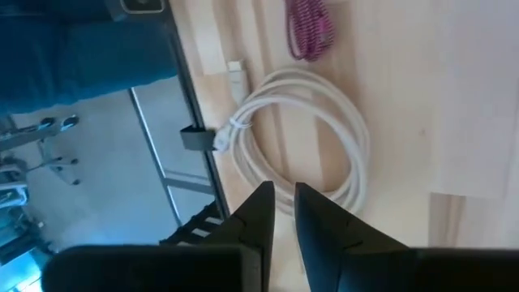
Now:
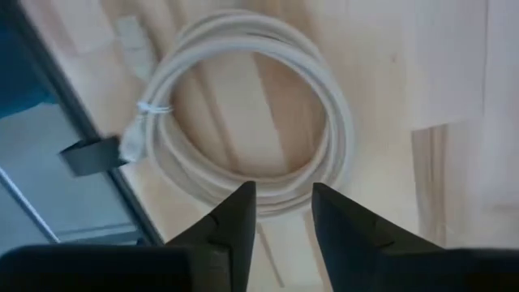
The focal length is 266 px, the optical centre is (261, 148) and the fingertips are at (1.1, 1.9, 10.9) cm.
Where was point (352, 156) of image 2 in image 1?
[364, 196]
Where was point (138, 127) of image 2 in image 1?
[227, 131]
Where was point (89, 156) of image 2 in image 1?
[196, 139]
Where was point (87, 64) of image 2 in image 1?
[207, 82]
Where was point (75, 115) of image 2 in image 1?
[192, 107]
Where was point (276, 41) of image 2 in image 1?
[325, 110]
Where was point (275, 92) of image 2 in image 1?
[323, 136]
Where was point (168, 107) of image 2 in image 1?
[248, 124]
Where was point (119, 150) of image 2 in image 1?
[213, 141]
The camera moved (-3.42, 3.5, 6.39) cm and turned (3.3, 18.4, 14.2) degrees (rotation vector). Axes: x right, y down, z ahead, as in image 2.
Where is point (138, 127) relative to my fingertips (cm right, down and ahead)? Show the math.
In image 1: (227, 131)
Lens distortion: small
With the camera's turn undone = (227, 131) rotated by (-3.3, -18.4, -14.2) degrees = (132, 166)
Parallax in y = 166 - 127 = 39 px
Pixels from centre = 166 - 148 = 18 px
Depth = (focal length × move down - pixels from centre × move ahead) / parallax = (266 × 3.5 - 18 × 6.39) / 39 = (931 - 115.02) / 39 = 815.98 / 39 = 20.9 cm
Right of the camera = (x - centre x) × depth / focal length = (138 - 261) × 20.9 / 266 = -9.7 cm
Down from the camera = (y - centre y) × depth / focal length = (127 - 148) × 20.9 / 266 = -1.6 cm
Offset = (right, down, depth) - fingertips = (-9.7, -1.6, 20.9) - (1.1, 1.9, 10.9) = (-10.8, -3.5, 10.0) cm
Is that point where the fingertips would close? no
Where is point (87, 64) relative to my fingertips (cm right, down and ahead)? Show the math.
In image 1: (207, 82)
Lens distortion: small
With the camera's turn undone = (207, 82) rotated by (-3.3, -18.4, -14.2) degrees = (95, 119)
Parallax in y = 119 - 64 = 55 px
Pixels from centre = 119 - 148 = -29 px
Depth = (focal length × move down - pixels from centre × move ahead) / parallax = (266 × 3.5 - (-29) × 6.39) / 55 = (931 - (-185.31)) / 55 = 1116.31 / 55 = 20.3 cm
Right of the camera = (x - centre x) × depth / focal length = (87 - 261) × 20.3 / 266 = -13.3 cm
Down from the camera = (y - centre y) × depth / focal length = (64 - 148) × 20.3 / 266 = -6.4 cm
Offset = (right, down, depth) - fingertips = (-13.3, -6.4, 20.3) - (1.1, 1.9, 10.9) = (-14.4, -8.3, 9.4) cm
Is that point where the fingertips would close? no
